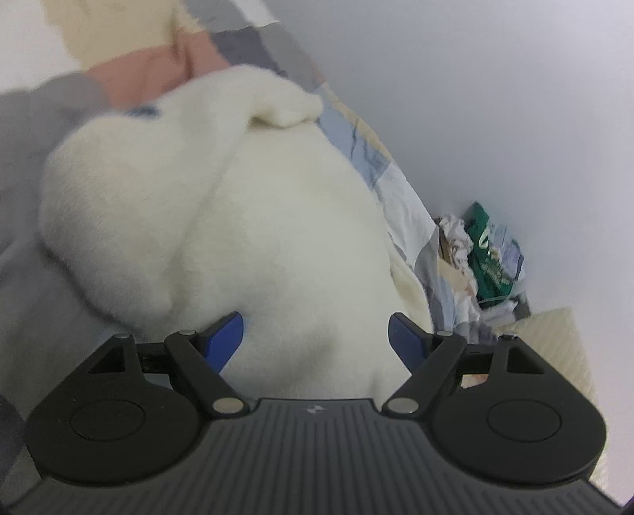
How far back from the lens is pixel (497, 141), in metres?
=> 1.065 m
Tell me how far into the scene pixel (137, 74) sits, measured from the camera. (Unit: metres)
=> 0.171 m
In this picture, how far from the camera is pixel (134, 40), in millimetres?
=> 170 mm
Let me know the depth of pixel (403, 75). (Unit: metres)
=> 0.996 m
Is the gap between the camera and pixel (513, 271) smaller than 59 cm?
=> No
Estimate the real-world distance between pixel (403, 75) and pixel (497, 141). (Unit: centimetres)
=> 50.7 cm
